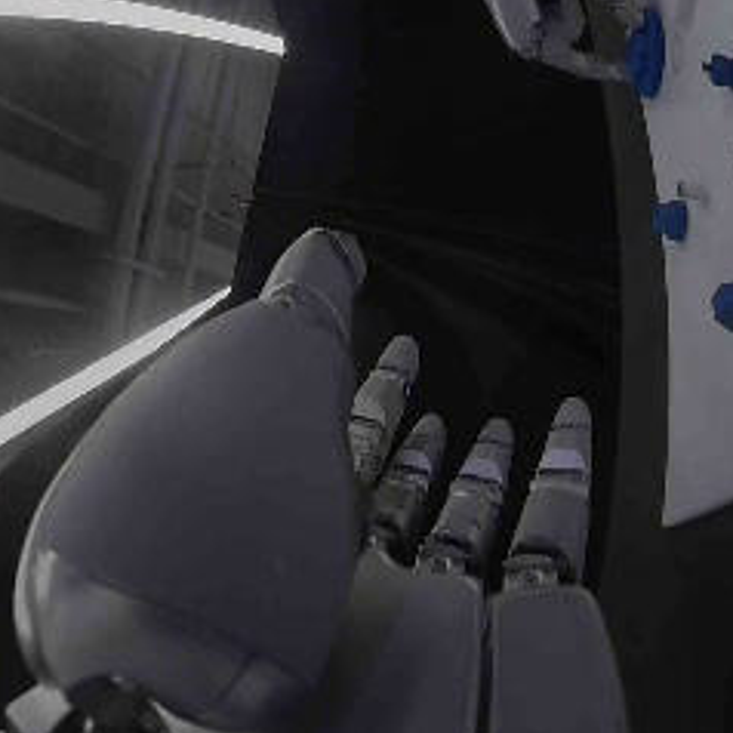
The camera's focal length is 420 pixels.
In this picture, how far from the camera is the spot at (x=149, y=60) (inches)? 82.4
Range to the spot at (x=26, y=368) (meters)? 1.888
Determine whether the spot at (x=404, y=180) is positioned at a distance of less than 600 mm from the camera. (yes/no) no
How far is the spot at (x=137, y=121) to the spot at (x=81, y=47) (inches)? 20.3
